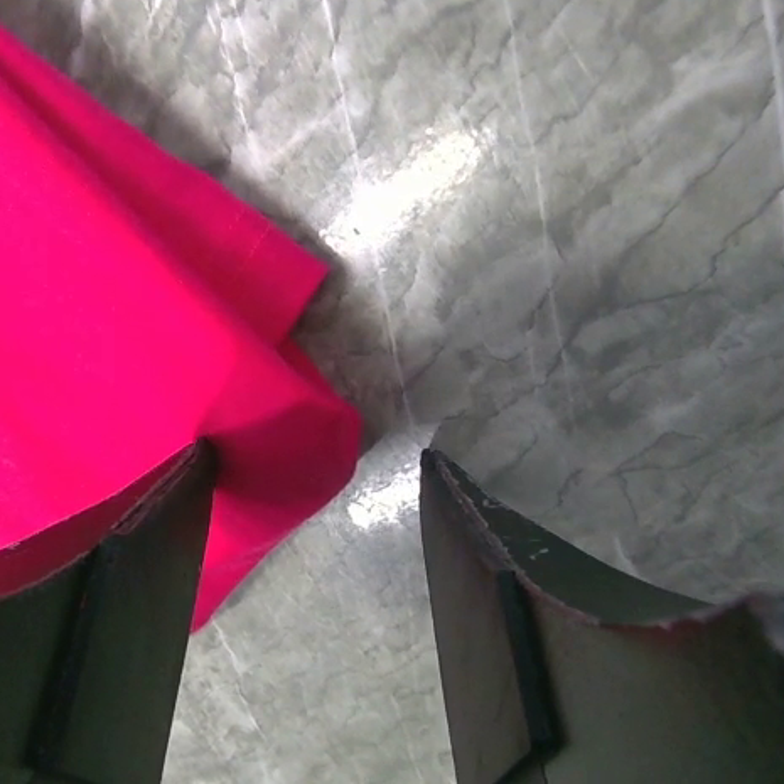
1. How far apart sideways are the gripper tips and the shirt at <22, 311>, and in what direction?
Left: 2.6 inches.
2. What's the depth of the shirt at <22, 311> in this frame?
5.9 inches.
